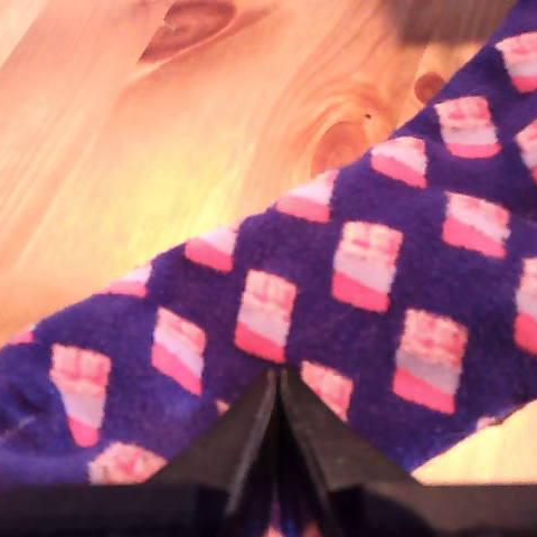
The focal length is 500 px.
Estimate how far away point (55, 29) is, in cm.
18.8
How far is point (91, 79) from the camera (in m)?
0.179
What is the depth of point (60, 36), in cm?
18.7
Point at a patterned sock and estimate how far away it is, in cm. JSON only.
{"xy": [430, 280], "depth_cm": 12.1}
